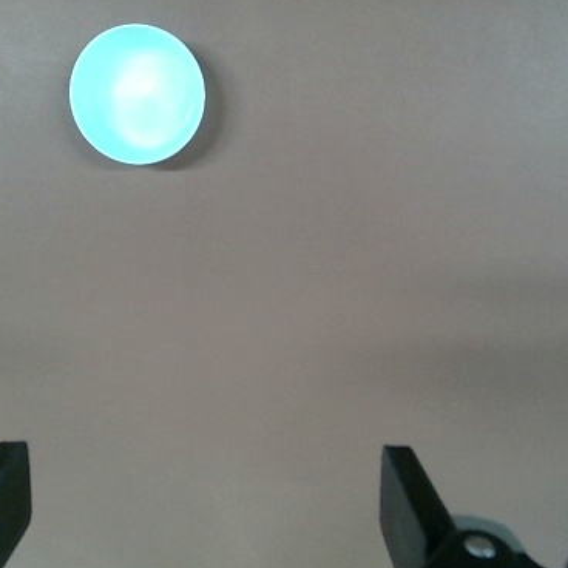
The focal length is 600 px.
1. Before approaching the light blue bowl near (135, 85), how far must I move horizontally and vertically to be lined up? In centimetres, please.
Left by 9.2 cm, up by 15.8 cm
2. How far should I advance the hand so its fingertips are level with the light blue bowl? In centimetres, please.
41.0 cm
